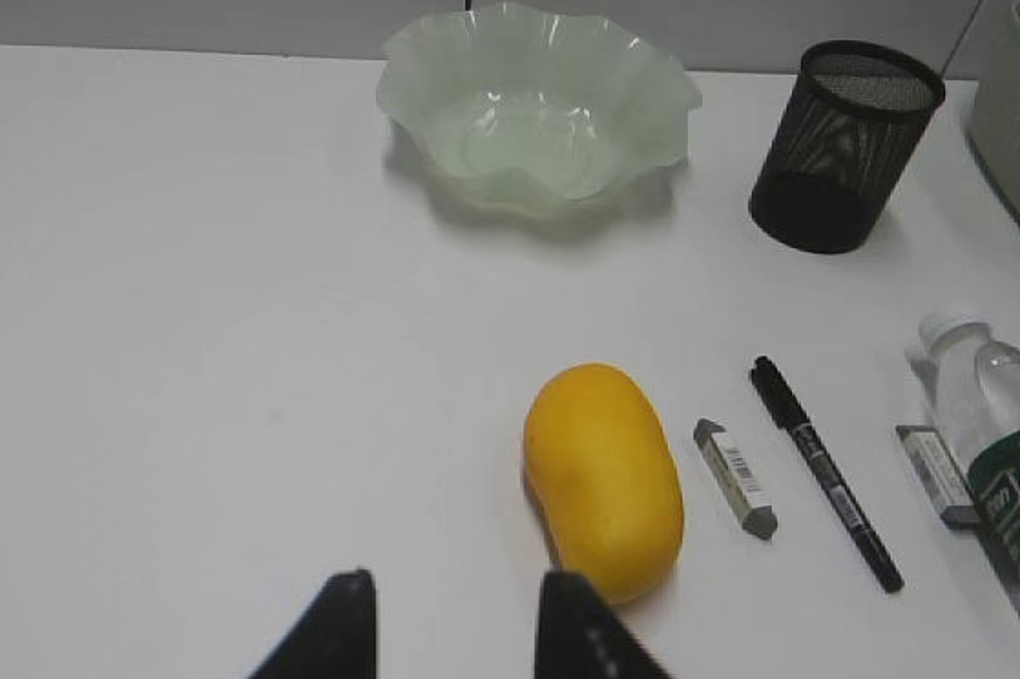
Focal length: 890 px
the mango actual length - 4 in
